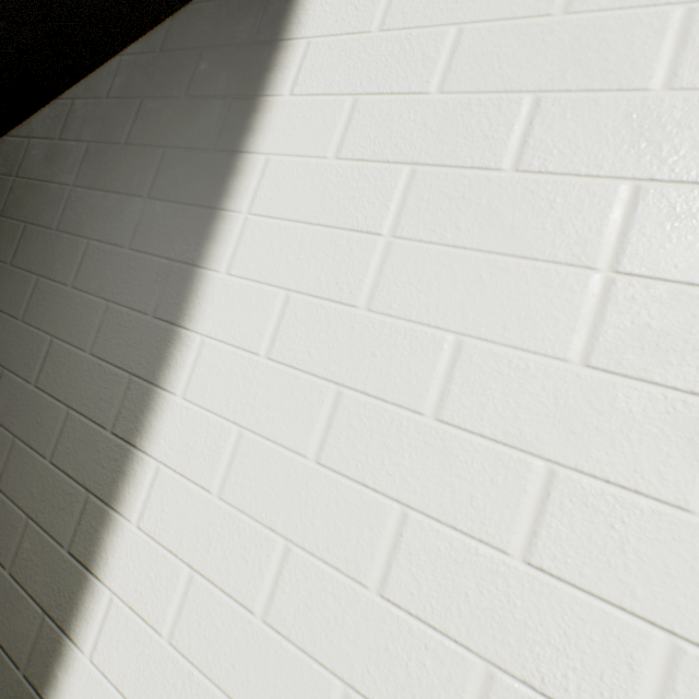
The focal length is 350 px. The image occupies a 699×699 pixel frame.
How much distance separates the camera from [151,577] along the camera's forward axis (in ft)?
2.71

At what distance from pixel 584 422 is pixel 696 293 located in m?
0.26

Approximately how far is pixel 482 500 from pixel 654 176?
62 cm

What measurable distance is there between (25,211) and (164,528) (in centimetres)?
131

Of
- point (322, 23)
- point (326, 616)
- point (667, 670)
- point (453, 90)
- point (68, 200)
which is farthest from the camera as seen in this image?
point (68, 200)

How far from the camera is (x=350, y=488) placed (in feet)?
2.26

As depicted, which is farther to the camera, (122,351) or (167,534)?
(122,351)

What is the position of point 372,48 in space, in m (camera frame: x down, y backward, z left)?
(-0.73, -0.85, -0.06)

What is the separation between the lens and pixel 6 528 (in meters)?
1.05

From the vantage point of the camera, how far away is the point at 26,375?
1.14 m

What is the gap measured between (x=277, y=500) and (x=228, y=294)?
0.50 metres

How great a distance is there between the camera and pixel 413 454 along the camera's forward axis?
0.65 metres

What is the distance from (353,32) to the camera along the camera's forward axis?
2.87 ft

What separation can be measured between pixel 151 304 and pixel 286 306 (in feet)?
1.45

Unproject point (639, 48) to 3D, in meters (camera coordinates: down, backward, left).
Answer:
(-0.54, -0.63, -0.52)

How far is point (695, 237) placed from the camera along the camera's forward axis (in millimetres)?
553

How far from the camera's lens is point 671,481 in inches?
20.3

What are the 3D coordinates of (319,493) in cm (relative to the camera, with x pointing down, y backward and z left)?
(29, -71, 6)

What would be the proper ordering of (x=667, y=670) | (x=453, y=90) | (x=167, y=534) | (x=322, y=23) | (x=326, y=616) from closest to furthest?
1. (x=667, y=670)
2. (x=326, y=616)
3. (x=453, y=90)
4. (x=167, y=534)
5. (x=322, y=23)

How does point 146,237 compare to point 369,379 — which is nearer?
point 369,379

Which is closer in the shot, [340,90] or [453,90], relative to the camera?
[453,90]

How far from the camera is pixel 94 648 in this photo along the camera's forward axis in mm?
852

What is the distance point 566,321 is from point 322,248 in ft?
1.68
